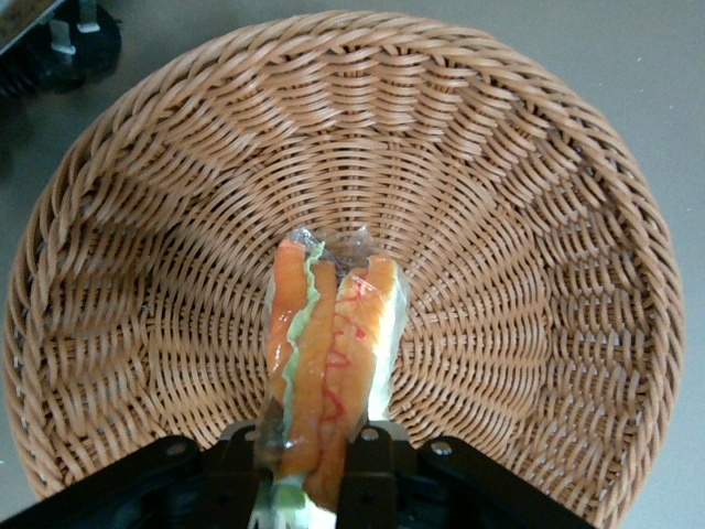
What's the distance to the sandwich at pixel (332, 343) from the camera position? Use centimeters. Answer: Approx. 13.3 centimeters
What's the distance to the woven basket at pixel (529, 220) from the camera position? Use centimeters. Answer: Approx. 22.3 centimeters
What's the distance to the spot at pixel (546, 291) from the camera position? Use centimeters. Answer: Approx. 23.2 centimeters
